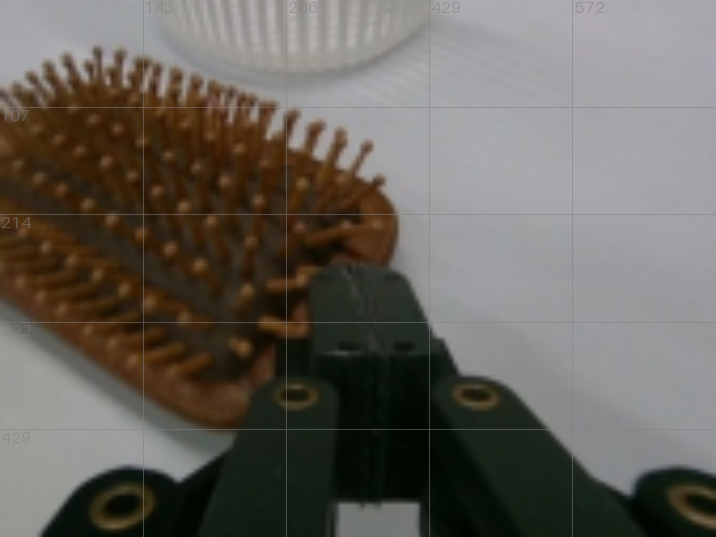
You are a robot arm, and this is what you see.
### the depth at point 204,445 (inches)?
4.7 in

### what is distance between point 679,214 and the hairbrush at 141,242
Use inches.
6.1 in

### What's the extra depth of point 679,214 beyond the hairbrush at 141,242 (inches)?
2.4 in

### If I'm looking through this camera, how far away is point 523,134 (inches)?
7.7 in

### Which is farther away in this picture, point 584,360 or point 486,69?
Point 486,69

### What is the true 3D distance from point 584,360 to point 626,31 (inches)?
6.4 in

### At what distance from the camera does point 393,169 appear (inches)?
7.2 in

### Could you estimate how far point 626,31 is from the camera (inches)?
9.3 in

